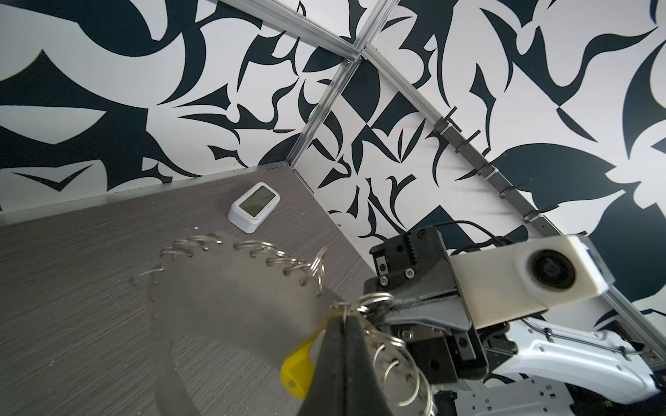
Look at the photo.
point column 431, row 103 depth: 64.4 cm
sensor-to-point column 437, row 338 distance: 16.7 cm
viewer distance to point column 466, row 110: 60.8 cm
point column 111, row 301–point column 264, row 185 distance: 37.6 cm
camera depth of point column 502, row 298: 15.3 cm
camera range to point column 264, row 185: 65.9 cm
